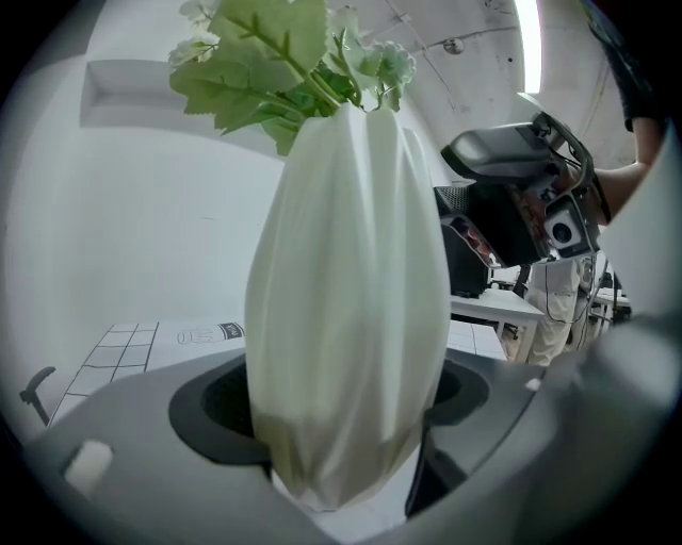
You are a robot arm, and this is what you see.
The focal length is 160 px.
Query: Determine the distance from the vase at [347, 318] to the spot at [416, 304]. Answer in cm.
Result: Roughly 3.1 cm.
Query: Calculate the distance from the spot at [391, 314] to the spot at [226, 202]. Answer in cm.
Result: roughly 60.2 cm
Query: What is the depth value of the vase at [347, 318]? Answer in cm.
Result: Its depth is about 6.1 cm.
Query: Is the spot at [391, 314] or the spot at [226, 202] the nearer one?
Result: The spot at [391, 314], by the look of it.
